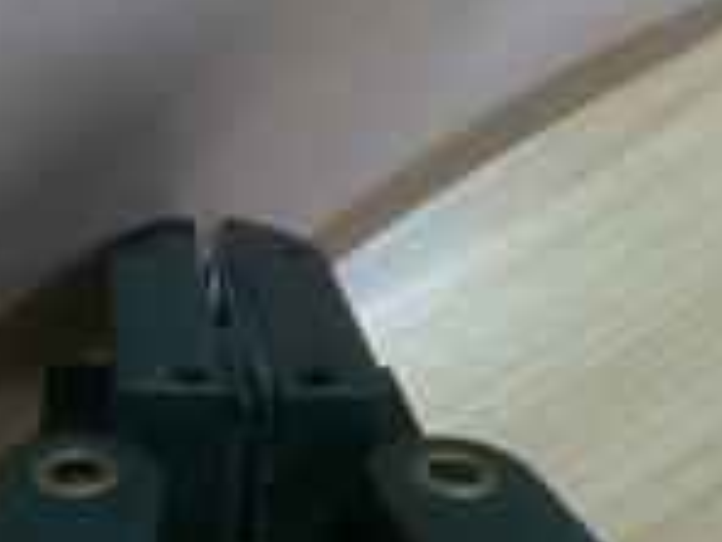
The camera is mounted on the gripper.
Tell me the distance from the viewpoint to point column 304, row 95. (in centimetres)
11.0

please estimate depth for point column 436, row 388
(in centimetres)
13.6

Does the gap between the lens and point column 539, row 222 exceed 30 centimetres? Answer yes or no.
No.

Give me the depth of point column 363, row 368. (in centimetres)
8.4

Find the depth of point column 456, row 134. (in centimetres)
15.7

